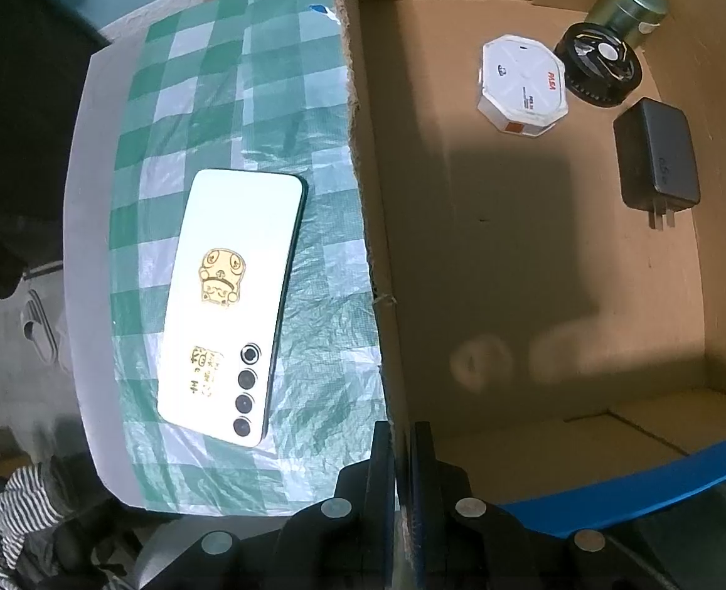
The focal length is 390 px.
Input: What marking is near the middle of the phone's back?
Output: There is a gold cartoon character on the back of the phone.
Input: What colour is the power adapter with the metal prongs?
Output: Dark grey or black
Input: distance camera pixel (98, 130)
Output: 9.3 inches.
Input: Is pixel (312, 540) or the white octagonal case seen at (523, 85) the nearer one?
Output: Pixel (312, 540).
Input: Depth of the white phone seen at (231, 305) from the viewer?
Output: 8.5 inches.
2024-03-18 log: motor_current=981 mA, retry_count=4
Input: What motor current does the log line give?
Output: The log line gives a motor current of 981 mA.
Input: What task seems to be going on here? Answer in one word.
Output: Sorting
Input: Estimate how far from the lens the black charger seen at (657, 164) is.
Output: 6.4 inches.
